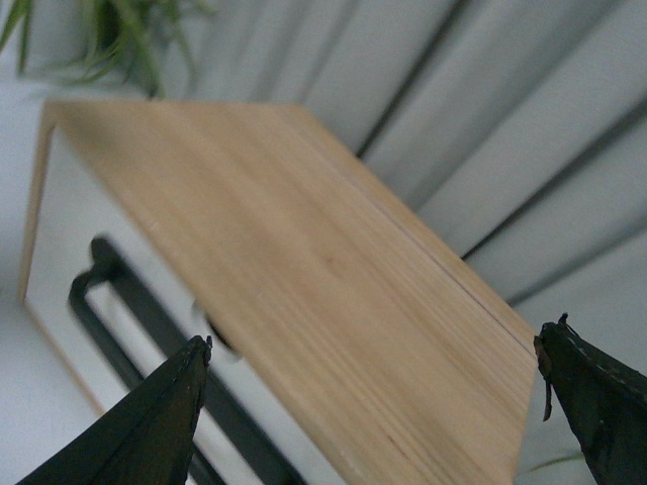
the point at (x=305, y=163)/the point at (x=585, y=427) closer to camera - the point at (x=585, y=427)
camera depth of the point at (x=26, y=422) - 30.4cm
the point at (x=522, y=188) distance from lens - 37.6cm
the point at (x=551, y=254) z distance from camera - 38.9cm
